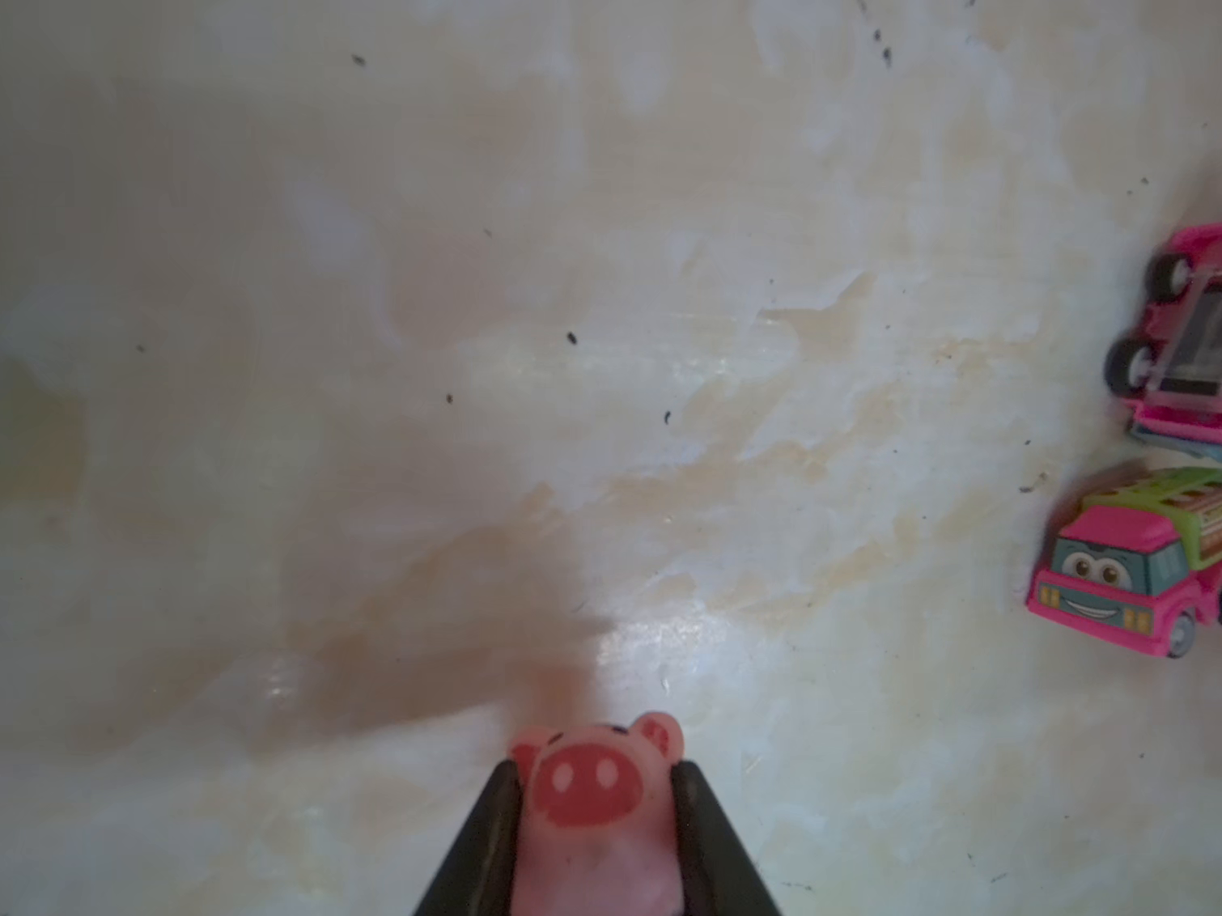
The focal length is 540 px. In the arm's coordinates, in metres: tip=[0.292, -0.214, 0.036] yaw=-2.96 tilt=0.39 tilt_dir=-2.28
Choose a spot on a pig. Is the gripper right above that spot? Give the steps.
Pig: pixel (595, 881)
Spot straight below the gripper: (598, 782)
Error right in the picture ≈ -0.007 m
Error up in the picture ≈ 0.005 m (measured in the arm's xy plane; from this camera angle, the point appears below the landing spot)
Picture right, in the arm's axes = (cos(yaw), sin(yaw)) = (cos(-2.96), sin(-2.96)) = (-0.984, -0.181)
Picture up, in the arm's axes = (-sin(yaw), cos(yaw)) = (0.181, -0.984)
Move = error right × picture right + error up × picture up = -0.007 × (-0.984, -0.181) + 0.005 × (0.181, -0.984) = (0.008, -0.004) m
Goal = tip + move = (0.292, -0.214) + (0.008, -0.004) = (0.300, -0.218) m
Distance to move = √(0.008² + (-0.004)²) = 0.009 m
Lined up (within 0.02 m)? 0.009 < 0.02, so yes
